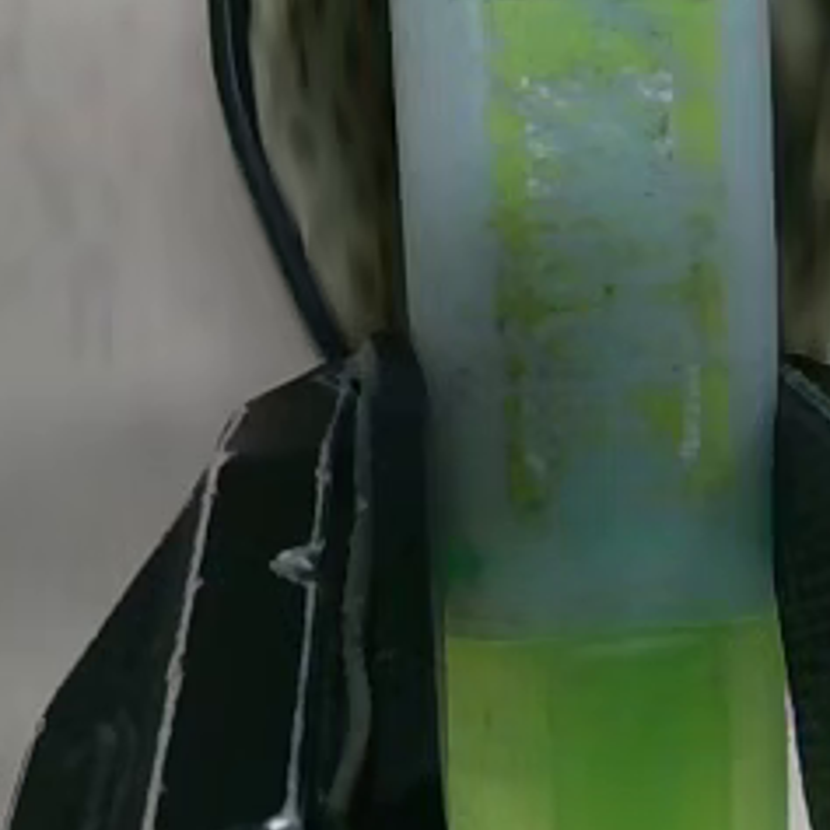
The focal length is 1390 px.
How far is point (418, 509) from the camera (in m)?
0.076
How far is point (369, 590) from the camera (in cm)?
6.7
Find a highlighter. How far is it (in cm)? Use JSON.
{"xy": [572, 222], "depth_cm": 8.8}
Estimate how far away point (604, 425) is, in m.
0.089
